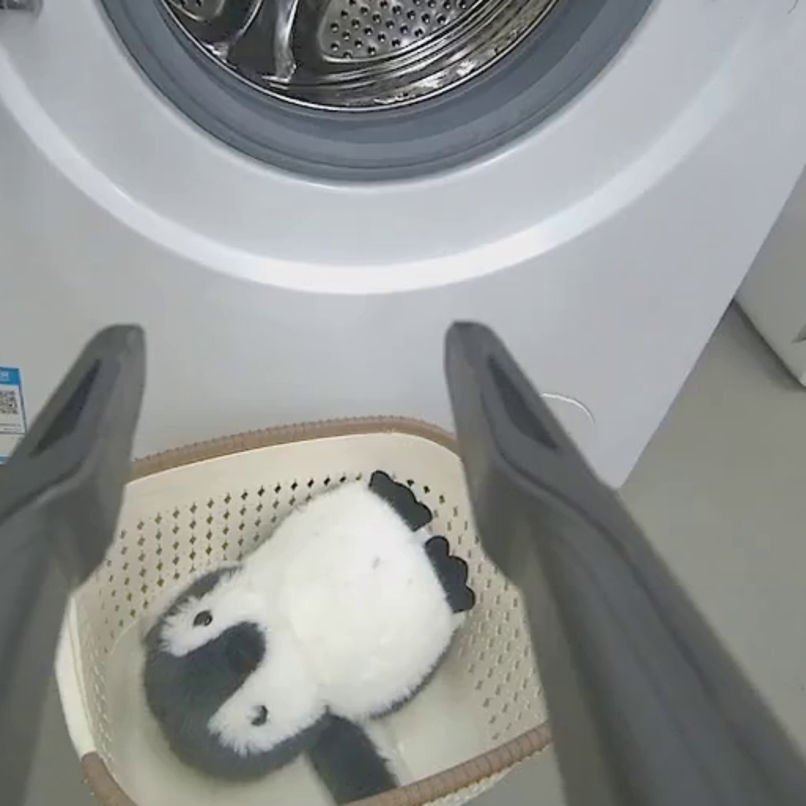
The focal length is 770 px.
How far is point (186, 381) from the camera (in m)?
0.596
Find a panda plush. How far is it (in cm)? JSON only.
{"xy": [298, 641], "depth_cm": 47.6}
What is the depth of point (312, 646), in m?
0.475
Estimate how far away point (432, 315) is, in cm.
56.6
